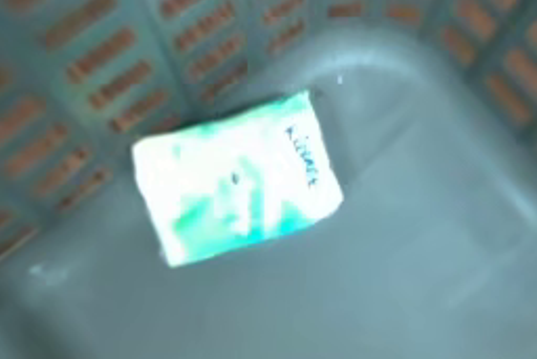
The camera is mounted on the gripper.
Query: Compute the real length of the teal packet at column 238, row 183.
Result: ~7.4 cm
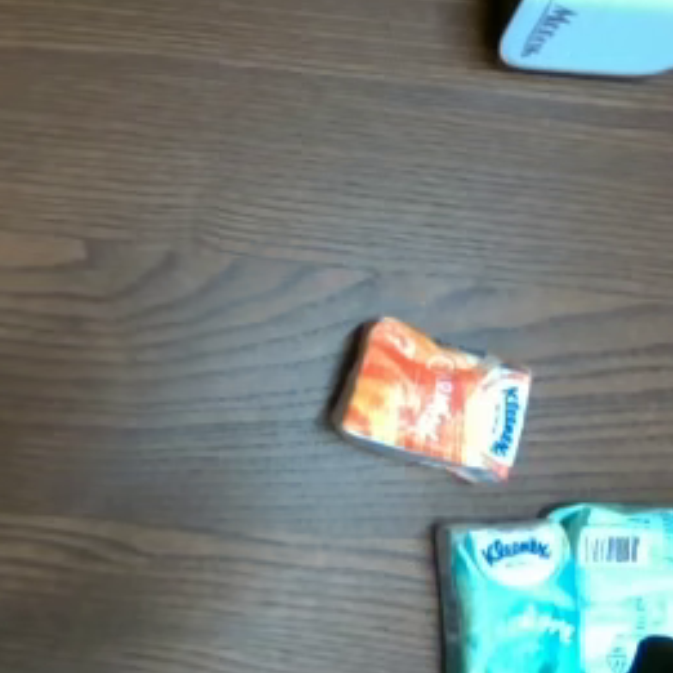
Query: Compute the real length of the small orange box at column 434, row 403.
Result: ~7.6 cm
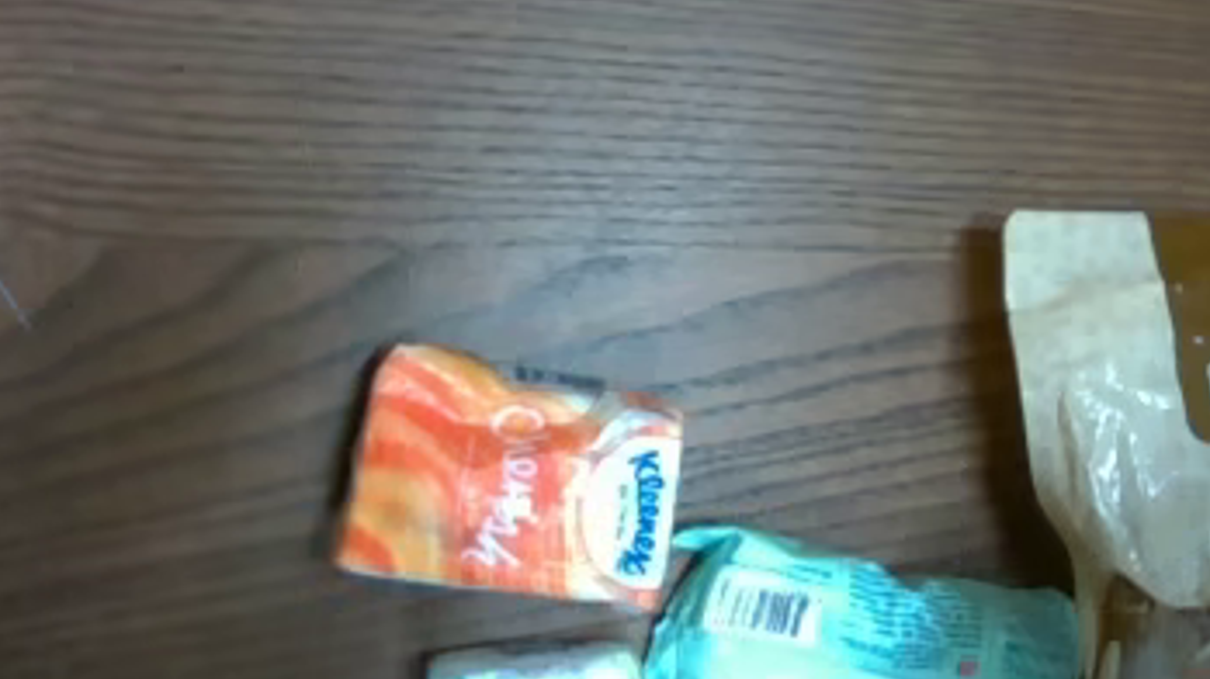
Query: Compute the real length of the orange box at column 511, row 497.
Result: ~7.3 cm
